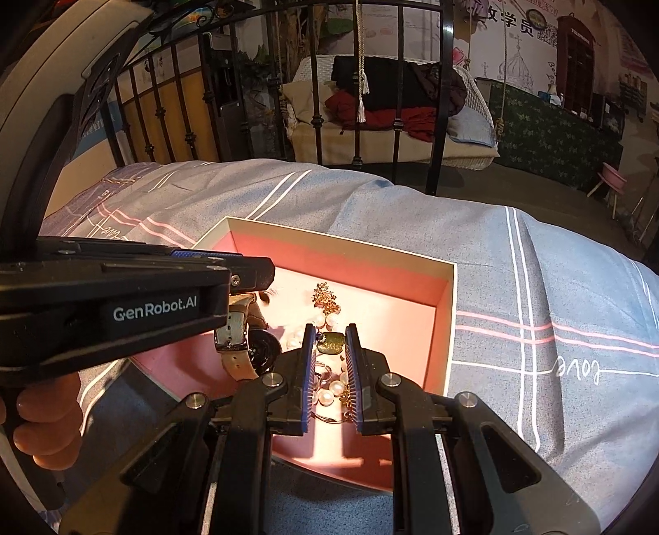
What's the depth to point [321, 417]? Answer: about 13.5 cm
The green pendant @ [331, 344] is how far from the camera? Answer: about 16.8 cm
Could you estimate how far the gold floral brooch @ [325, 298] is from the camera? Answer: about 19.7 cm
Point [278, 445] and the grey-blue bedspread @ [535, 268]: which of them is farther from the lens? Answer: the grey-blue bedspread @ [535, 268]
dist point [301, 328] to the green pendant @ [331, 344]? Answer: about 2.8 cm
